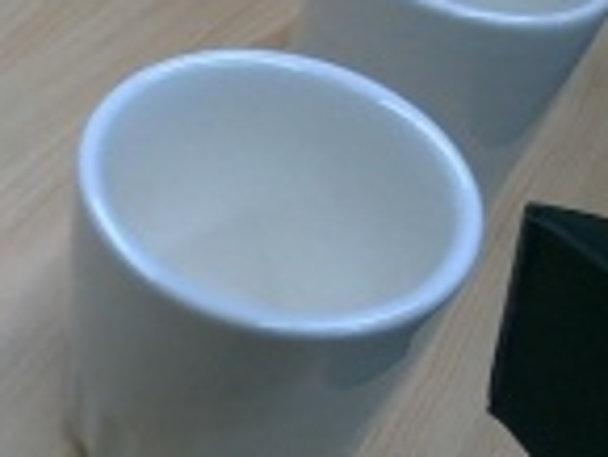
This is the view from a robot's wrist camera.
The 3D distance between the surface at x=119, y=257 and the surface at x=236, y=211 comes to 5.7 cm.
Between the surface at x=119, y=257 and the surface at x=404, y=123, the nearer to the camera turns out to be the surface at x=119, y=257.
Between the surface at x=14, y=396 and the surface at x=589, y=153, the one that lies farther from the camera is the surface at x=589, y=153.
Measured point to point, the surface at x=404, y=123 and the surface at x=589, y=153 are 13.9 cm apart.
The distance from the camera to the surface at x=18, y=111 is 24.5 cm.
